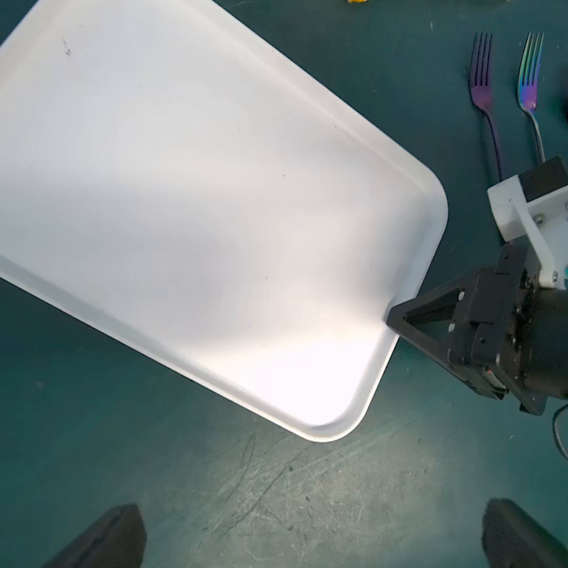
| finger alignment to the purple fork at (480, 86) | right 15 centimeters and up 11 centimeters |
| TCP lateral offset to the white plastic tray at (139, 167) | left 12 centimeters |
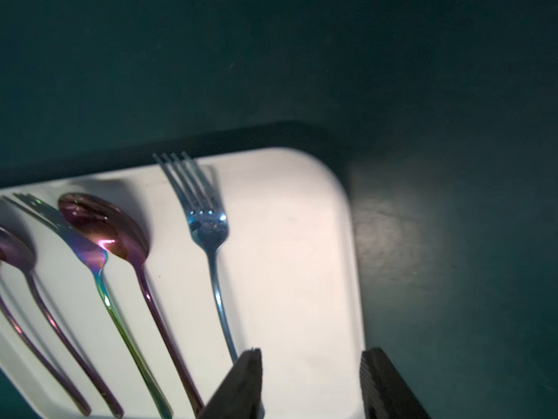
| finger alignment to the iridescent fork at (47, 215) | left 16 centimeters and up 2 centimeters |
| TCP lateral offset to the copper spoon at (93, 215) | left 12 centimeters |
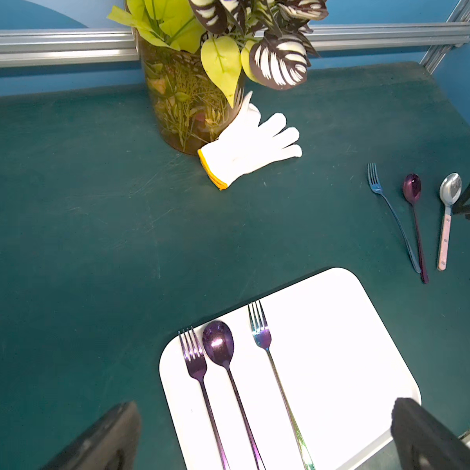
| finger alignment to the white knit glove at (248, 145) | left 3 centimeters and up 4 centimeters |
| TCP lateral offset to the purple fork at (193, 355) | left 9 centimeters |
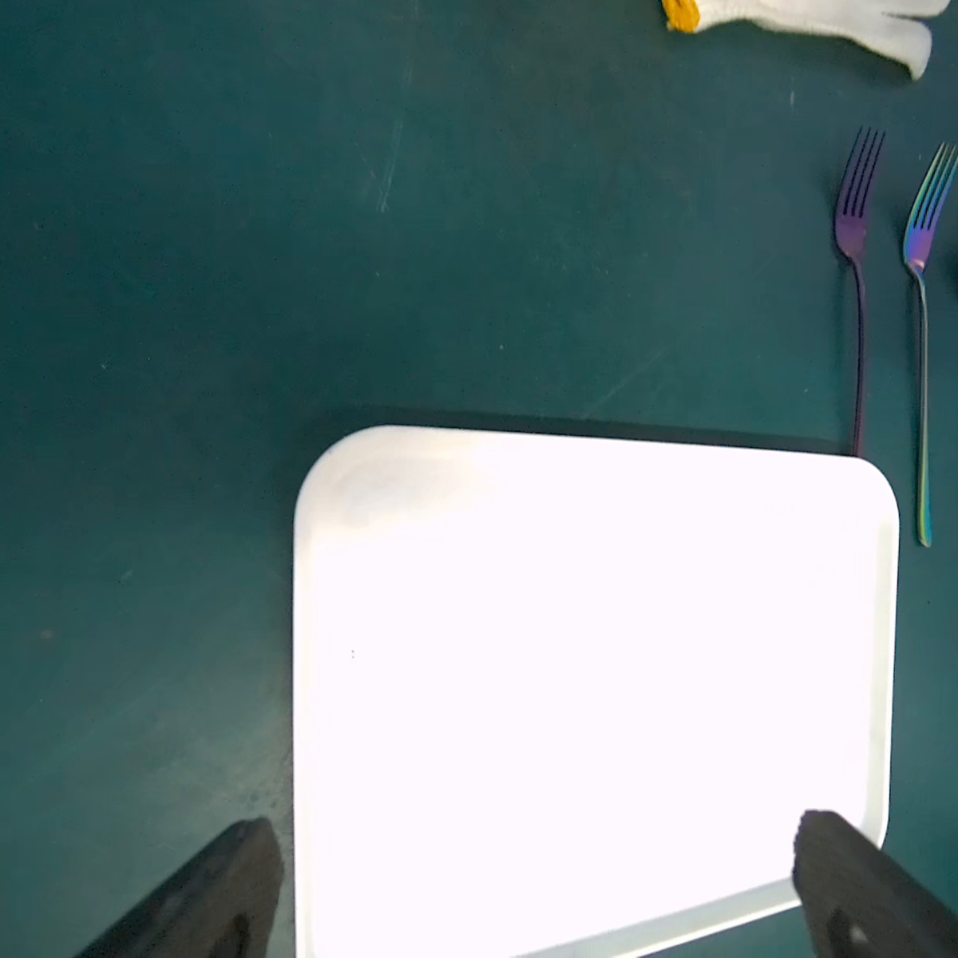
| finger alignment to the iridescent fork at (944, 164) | right 24 centimeters and up 12 centimeters |
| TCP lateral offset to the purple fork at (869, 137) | right 18 centimeters |
